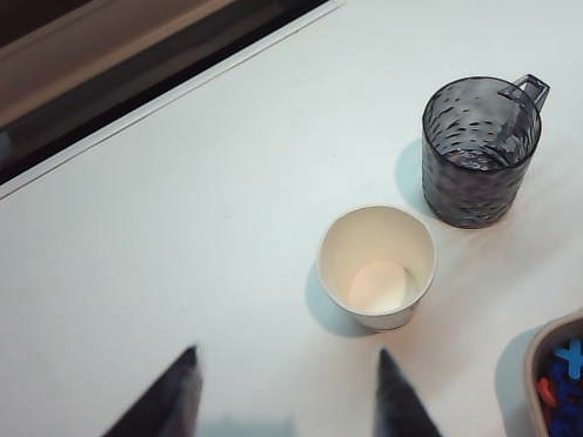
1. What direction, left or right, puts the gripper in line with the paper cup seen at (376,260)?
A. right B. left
A
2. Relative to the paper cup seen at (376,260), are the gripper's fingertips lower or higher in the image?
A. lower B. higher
A
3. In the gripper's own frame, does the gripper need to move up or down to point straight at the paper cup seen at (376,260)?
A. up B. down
B
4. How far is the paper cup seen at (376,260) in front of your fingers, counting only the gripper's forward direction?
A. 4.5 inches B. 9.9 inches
B
